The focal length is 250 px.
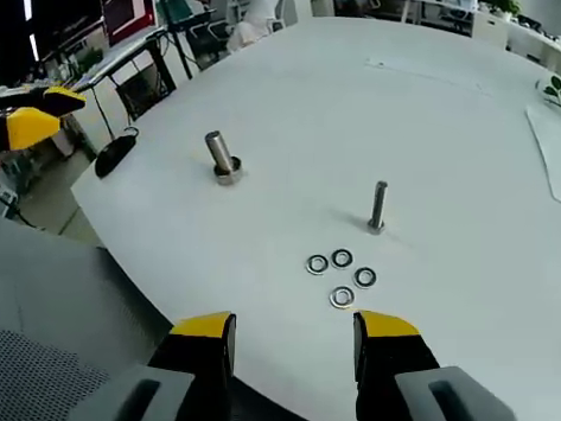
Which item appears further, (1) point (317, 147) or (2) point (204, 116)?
(2) point (204, 116)

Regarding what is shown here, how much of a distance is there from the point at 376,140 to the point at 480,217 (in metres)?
0.165

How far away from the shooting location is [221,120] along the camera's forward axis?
0.414 metres

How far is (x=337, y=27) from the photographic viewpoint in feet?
2.381

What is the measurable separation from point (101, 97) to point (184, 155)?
2.006 m

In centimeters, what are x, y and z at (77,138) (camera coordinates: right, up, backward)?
(-325.4, 112.7, -290.2)

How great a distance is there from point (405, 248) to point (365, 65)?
435mm

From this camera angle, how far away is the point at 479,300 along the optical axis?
0.515ft

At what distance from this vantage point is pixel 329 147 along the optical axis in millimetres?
309

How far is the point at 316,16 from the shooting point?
10.208 feet

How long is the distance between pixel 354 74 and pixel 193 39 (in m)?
3.168

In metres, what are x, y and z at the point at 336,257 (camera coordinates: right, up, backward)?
(0.050, -0.042, -0.218)

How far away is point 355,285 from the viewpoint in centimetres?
19.9

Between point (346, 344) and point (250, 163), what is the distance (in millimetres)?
242

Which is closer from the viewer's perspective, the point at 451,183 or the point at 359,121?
the point at 451,183

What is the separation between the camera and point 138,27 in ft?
1.666

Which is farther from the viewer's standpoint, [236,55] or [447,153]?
[236,55]

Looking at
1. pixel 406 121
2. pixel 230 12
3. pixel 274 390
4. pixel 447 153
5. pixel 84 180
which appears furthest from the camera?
pixel 230 12

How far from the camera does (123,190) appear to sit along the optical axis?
0.358 metres

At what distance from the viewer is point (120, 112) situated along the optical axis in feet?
5.827

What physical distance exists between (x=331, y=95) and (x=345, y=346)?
37.8 cm

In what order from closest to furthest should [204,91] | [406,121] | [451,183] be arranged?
[451,183]
[406,121]
[204,91]

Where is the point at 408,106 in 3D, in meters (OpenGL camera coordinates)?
(0.204, 0.166, -0.338)
